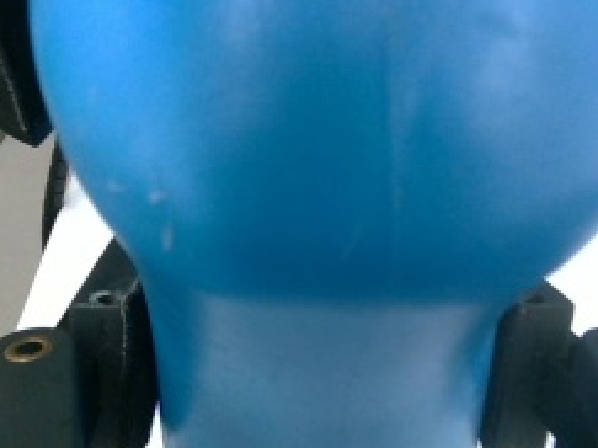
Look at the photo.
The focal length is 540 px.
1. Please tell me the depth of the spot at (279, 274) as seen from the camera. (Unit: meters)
The spot at (279, 274) sits about 0.051 m away.
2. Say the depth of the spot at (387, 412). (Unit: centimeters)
It's 6.7 cm away.
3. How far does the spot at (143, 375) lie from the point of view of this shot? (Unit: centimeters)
The spot at (143, 375) sits about 7.9 cm away.
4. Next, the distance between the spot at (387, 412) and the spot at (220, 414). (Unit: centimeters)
Close to 2.2 cm.
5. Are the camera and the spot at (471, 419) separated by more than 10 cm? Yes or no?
No
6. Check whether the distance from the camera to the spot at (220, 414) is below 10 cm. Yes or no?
Yes
